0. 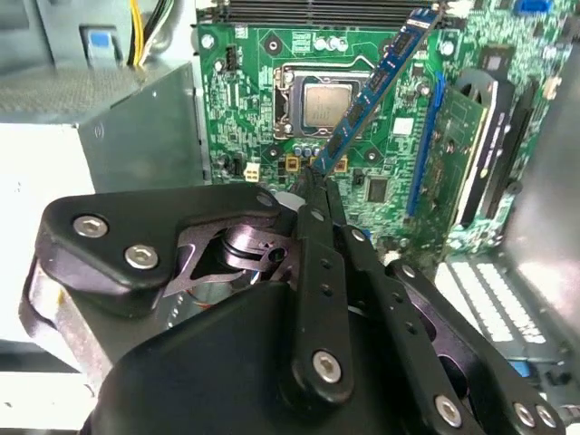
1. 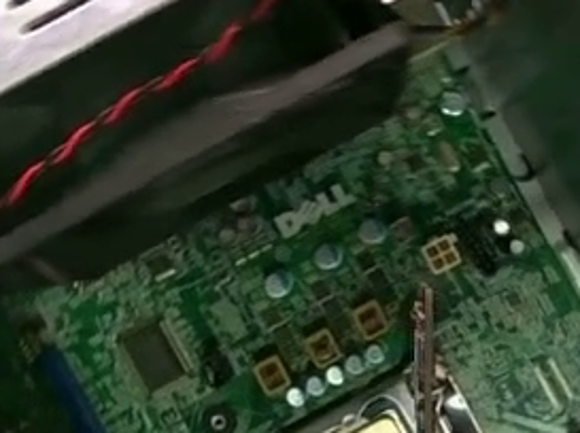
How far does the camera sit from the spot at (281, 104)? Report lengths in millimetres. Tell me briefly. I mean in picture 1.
138mm, roughly.

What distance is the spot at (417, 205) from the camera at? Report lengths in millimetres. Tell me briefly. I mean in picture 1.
About 278mm from the camera.

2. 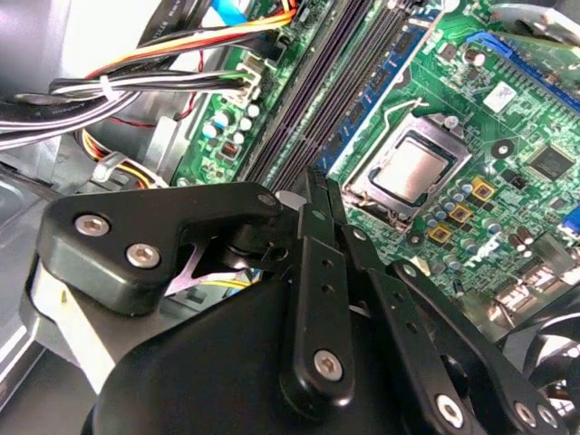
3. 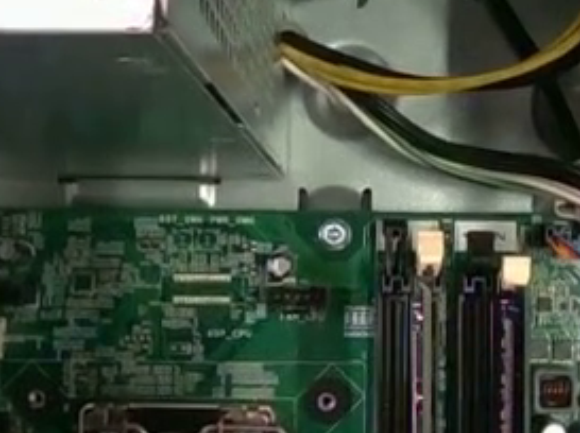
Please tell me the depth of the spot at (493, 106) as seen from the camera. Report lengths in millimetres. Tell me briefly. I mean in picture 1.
I'd estimate 285mm.

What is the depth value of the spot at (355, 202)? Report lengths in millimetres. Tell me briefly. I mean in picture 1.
About 280mm from the camera.

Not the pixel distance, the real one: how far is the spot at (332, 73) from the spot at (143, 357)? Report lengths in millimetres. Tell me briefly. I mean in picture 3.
About 88mm apart.

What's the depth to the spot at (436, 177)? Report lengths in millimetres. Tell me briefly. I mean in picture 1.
The spot at (436, 177) sits about 278mm away.

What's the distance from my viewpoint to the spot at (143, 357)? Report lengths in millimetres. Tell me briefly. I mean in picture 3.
Maybe 223mm.

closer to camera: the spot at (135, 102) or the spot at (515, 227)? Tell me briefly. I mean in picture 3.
The closer one is the spot at (135, 102).

